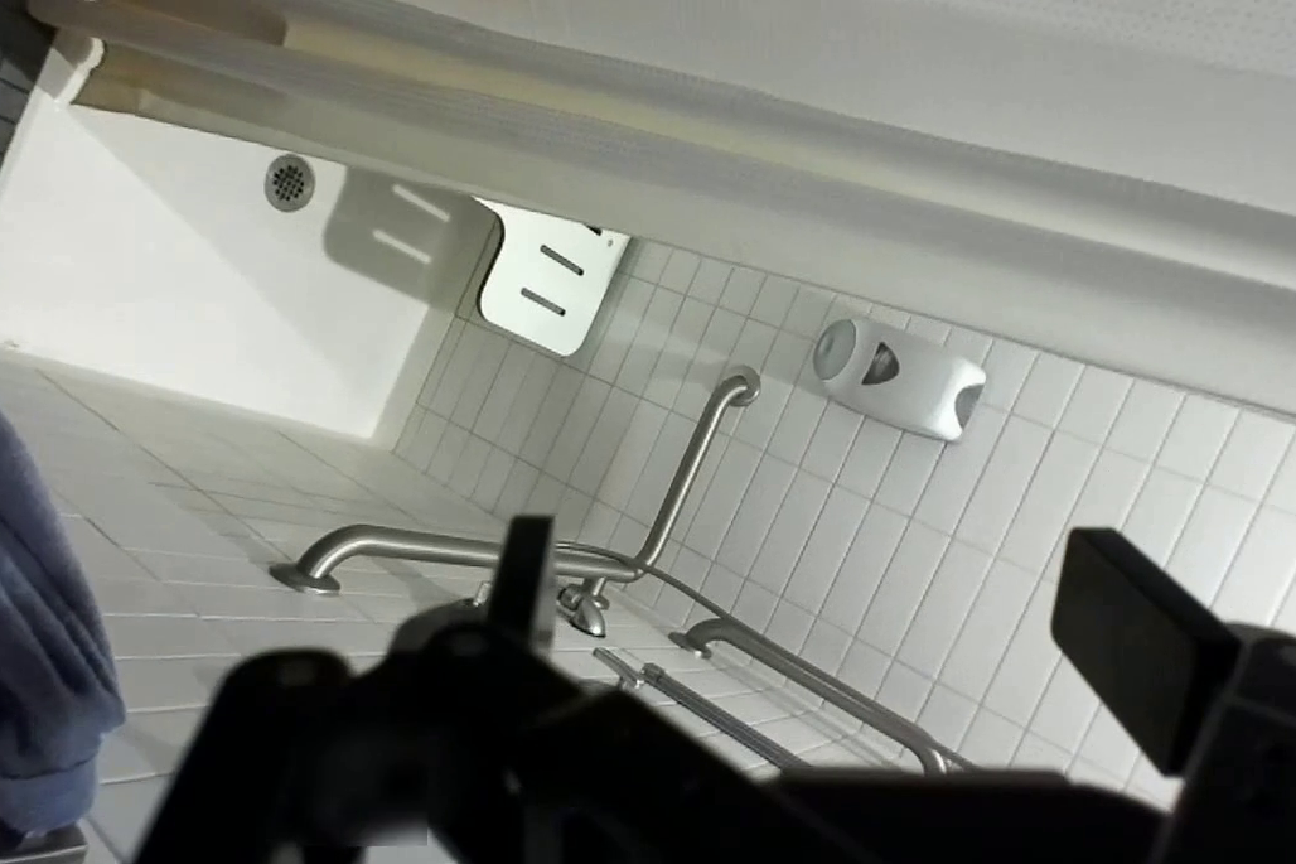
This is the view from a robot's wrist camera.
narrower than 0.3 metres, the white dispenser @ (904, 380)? Yes
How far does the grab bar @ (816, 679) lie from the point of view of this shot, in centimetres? 136.7 centimetres
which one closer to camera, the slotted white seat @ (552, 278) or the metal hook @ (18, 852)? The metal hook
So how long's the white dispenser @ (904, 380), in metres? 0.274 metres
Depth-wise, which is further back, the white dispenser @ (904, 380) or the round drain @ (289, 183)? The round drain
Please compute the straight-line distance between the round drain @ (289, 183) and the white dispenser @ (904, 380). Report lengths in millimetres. 1170 millimetres
